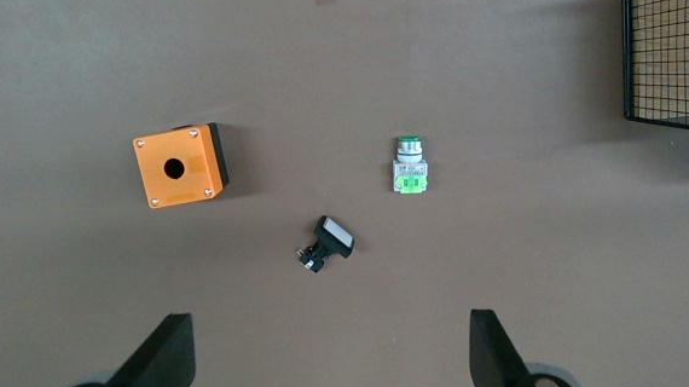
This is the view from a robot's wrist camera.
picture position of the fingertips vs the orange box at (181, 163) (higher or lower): lower
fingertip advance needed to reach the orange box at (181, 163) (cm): 33.6
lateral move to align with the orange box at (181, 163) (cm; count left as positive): 18.4
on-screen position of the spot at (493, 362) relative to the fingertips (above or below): below
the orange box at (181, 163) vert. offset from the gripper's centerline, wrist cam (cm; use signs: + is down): -1.3
